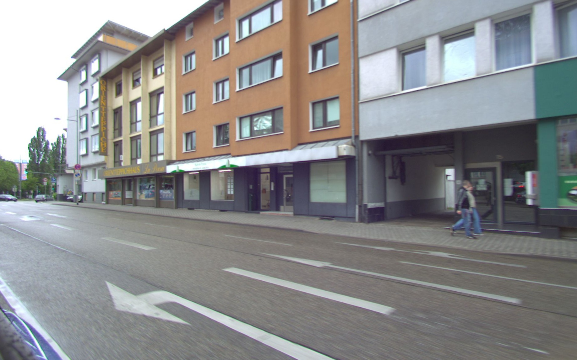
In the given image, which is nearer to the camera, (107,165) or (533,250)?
(533,250)

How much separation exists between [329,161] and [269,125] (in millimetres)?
3962

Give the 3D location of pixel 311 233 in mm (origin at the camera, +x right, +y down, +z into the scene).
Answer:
(882, 1969, 11948)

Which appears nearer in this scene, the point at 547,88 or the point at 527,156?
the point at 547,88

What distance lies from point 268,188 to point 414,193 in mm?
9076

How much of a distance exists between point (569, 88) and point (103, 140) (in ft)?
111

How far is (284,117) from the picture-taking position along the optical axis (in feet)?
50.5

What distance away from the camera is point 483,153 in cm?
1206

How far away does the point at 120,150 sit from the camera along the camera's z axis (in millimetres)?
30264

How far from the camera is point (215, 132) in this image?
2008 cm

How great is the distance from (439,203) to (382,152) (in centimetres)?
988

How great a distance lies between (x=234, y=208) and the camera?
18.6 metres

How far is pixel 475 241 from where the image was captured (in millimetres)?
9393

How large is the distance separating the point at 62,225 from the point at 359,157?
1317 centimetres

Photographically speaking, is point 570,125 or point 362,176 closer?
point 570,125

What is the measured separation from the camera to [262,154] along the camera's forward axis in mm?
16236

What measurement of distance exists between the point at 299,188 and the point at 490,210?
27.7 ft

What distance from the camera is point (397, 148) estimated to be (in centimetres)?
1401

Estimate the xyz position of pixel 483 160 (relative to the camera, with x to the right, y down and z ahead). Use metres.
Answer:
(7.39, -0.72, 12.09)

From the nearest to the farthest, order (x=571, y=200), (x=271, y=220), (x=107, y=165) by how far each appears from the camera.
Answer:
(x=571, y=200) < (x=271, y=220) < (x=107, y=165)

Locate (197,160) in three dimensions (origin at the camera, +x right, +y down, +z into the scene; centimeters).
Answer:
(-609, -124, 2072)

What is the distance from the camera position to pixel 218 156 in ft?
64.0

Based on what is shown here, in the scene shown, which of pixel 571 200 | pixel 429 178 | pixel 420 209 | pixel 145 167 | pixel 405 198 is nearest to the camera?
pixel 571 200
